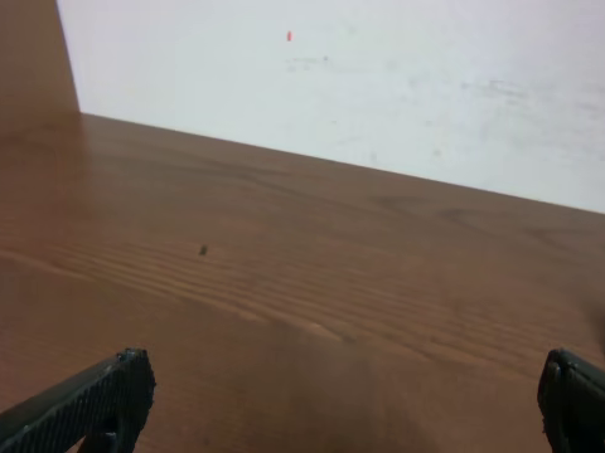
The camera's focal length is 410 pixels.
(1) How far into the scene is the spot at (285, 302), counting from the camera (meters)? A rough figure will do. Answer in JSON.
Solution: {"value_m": 0.36}
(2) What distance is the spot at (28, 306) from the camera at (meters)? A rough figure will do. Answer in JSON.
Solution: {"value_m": 0.34}
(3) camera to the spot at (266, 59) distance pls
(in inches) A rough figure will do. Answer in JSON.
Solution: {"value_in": 23}
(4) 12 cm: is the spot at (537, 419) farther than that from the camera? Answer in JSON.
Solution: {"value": true}
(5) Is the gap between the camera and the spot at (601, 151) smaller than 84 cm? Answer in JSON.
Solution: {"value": true}
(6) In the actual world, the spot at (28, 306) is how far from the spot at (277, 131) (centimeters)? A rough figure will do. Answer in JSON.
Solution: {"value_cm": 40}
